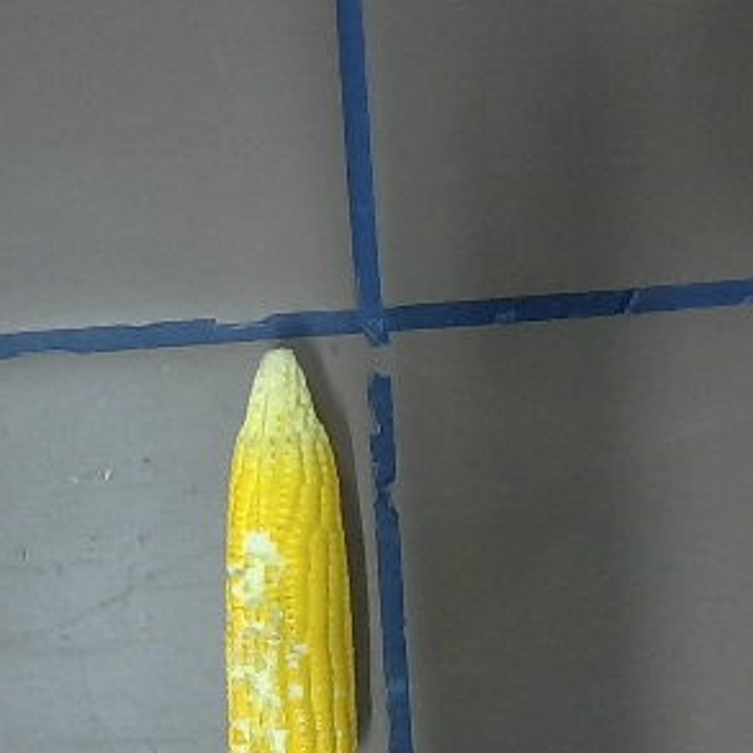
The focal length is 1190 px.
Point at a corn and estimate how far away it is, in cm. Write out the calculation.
Pixel: (289, 651)
Edges: (226, 585), (347, 581)
Size in pixels = sqrt((347 - 226)**2 + (585 - 581)**2) = 121 px
True size ~ 4.8 cm
Distance = focal length * true size / size in pixels = 1190 * 4.8 / 121 = 47.2 cm
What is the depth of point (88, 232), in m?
0.473
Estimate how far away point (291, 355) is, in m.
0.468
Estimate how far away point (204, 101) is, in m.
0.463
